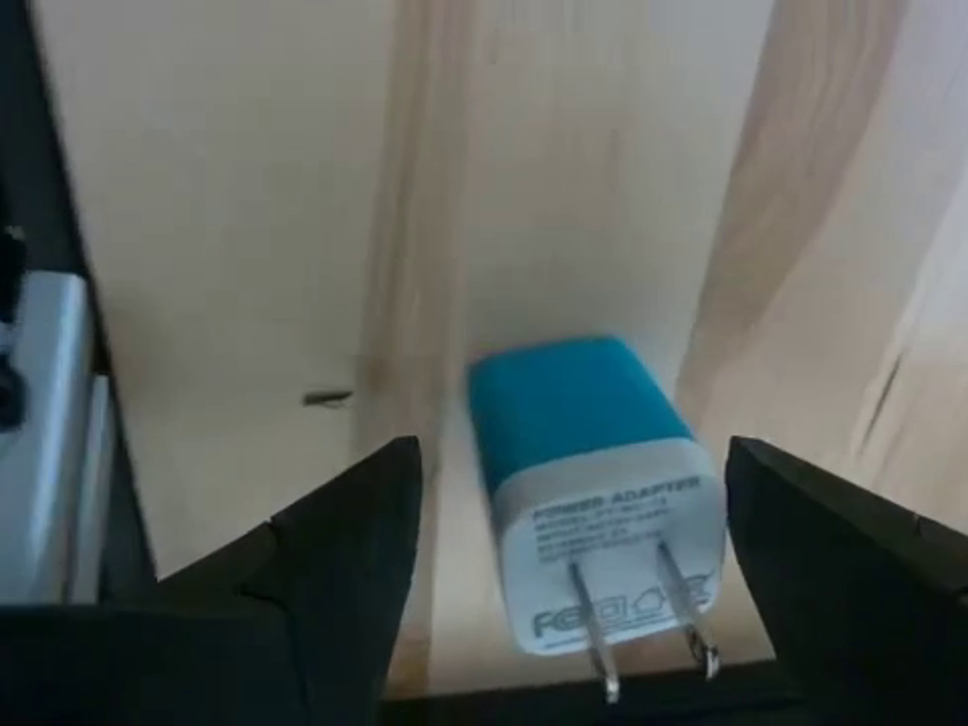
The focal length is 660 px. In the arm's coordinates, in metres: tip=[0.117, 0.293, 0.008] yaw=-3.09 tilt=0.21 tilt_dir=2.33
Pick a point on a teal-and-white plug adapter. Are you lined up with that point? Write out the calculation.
Teal-and-white plug adapter: pixel (593, 491)
Going straight down, the gripper lands at: (587, 474)
Gap right in the picture ~ -0.004 m
Gap up in the picture ~ 0.014 m, after correcting for the viewing angle (in raw pixels, the point is below the landing spot)
Picture right, in the arm's axes = (cos(yaw), sin(yaw)) = (cos(-3.09), sin(-3.09)) = (-0.999, -0.052)
Picture up, in the arm's axes = (-sin(yaw), cos(yaw)) = (0.052, -0.999)
Move = gap right * picture right + gap up * picture up = -0.004 * (-0.999, -0.052) + 0.014 * (0.052, -0.999) = (0.005, -0.014) m
Goal = tip + move = (0.117, 0.293) + (0.005, -0.014) = (0.122, 0.279) m
Length of the move = sqrt(0.005**2 + (-0.014)**2) = 0.015 m
Lined up (within 0.02 m)? 0.015 < 0.02, so yes
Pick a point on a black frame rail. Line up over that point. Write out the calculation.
Black frame rail: pixel (31, 142)
Going straight down, the gripper lands at: (587, 474)
Gap right in the picture ~ -0.073 m
Gap up in the picture ~ 0.053 m
Picture right, in the arm's axes = (cos(yaw), sin(yaw)) = (cos(-3.09), sin(-3.09)) = (-0.999, -0.052)
Picture up, in the arm's axes = (-sin(yaw), cos(yaw)) = (0.052, -0.999)
Move = gap right * picture right + gap up * picture up = -0.073 * (-0.999, -0.052) + 0.053 * (0.052, -0.999) = (0.076, -0.049) m
Goal = tip + move = (0.117, 0.293) + (0.076, -0.049) = (0.193, 0.244) m
Length of the move = sqrt(0.076**2 + (-0.049)**2) = 0.090 m
Lined up to begin with (within 0.02 m)? 0.090 >= 0.02, so no
